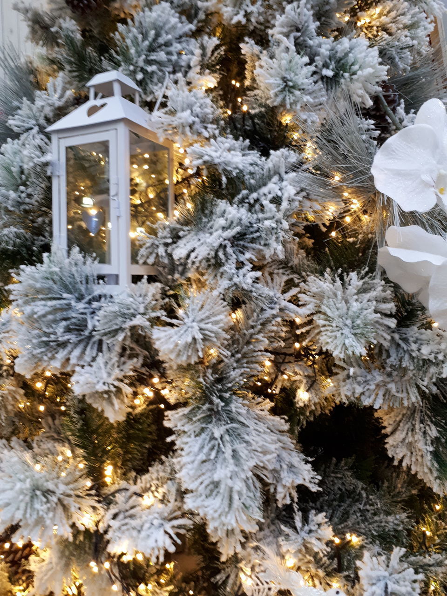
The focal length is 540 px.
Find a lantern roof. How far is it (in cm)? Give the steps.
Location: (106, 104)
Edge pixels: (46, 129), (139, 91)
Apparent size = √((139 - 46)² + (129 - 91)²) = 100 px
True size ≈ 10.7 cm
Distance = focal length × true size / apparent size = 540 × 10.7 / 100 = 57.8 cm
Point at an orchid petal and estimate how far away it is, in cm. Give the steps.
Location: (409, 167)
Edge pixels: (404, 210), (415, 125)
Apparent size = √((415 - 404)² + (210 - 125)²) = 86 px
True size ≈ 7.7 cm
Distance = focal length × true size / apparent size = 540 × 7.7 / 86 = 48.3 cm
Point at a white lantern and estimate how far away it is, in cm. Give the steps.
Location: (109, 178)
Edge pixels: (107, 72), (111, 288)
Apparent size = √((111 - 107)² + (288 - 72)²) = 216 px
True size ≈ 23.2 cm
Distance = focal length × true size / apparent size = 540 × 23.2 / 216 = 58.0 cm
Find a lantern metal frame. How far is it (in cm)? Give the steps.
Location: (116, 133)
Edge pixels: (104, 72), (112, 289)
Apparent size = √((112 - 104)² + (289 - 72)²) = 217 px
True size ≈ 22.9 cm
Distance = focal length × true size / apparent size = 540 × 22.9 / 217 = 57.0 cm
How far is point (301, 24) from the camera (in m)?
0.586
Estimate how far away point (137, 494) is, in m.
0.594
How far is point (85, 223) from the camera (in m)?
0.582
